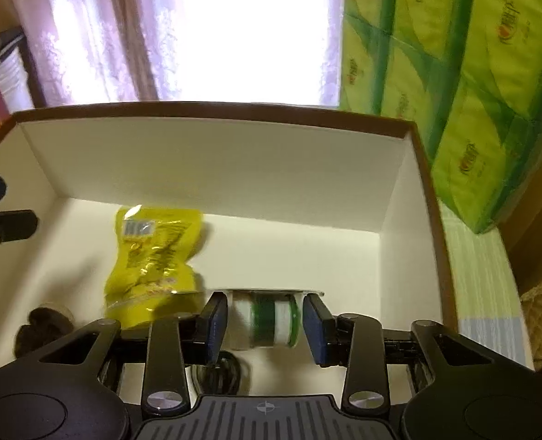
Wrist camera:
range to point (x=32, y=66):
1178 mm
closest to lens, point (x=415, y=417) or point (x=165, y=111):
point (x=415, y=417)
viewer distance to point (x=178, y=172):
276 mm
point (x=443, y=18) z distance from camera:
222 mm
